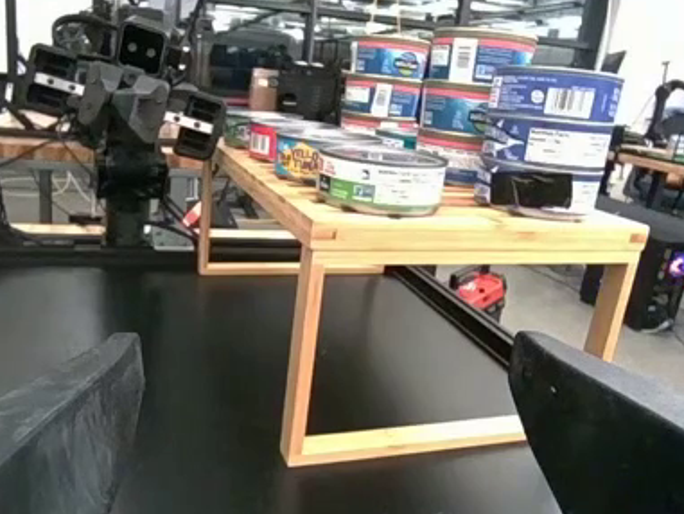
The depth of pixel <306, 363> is 36.2 centimeters.
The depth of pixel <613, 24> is 500.4 centimeters.
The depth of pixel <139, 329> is 54.8 centimeters.
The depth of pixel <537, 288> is 365.5 centimeters.
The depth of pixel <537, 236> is 39.2 centimeters.
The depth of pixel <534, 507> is 38.2 centimeters.
